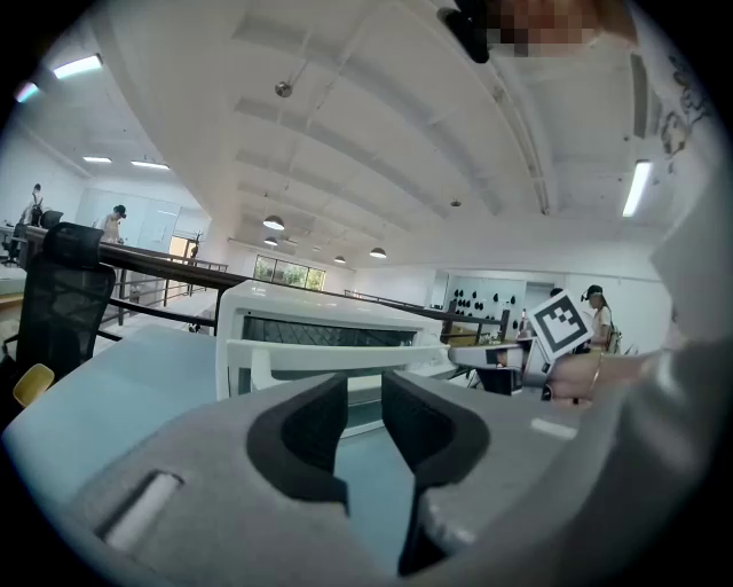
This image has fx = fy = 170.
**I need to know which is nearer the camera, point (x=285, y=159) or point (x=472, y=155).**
Between point (x=285, y=159) and point (x=472, y=155), the lens is nearest to point (x=472, y=155).

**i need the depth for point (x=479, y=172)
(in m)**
Seen from the camera, point (x=479, y=172) lies at a depth of 2.46 metres.

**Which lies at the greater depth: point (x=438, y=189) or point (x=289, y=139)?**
Between point (x=438, y=189) and point (x=289, y=139), the greater distance from the camera belongs to point (x=438, y=189).

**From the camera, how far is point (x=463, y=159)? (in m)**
From where the picture was taken, point (x=463, y=159) is about 2.33 metres away.

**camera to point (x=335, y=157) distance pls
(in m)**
From the viewpoint of this photo, point (x=335, y=157) is 2.91 metres away.

